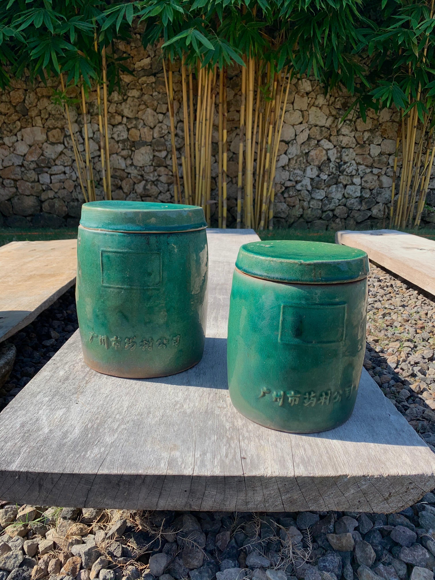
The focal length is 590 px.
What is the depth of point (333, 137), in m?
5.135
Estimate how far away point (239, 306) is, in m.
1.142
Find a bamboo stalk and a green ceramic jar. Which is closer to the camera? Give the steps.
Bamboo stalk: pixel (249, 142), depth ≈ 452.7 cm
Green ceramic jar: pixel (297, 334), depth ≈ 107.1 cm
Compare the depths: 107.1 < 452.7
Closer to the camera: green ceramic jar
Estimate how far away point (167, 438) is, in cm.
113.1
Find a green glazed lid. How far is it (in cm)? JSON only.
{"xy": [303, 261], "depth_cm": 104.2}
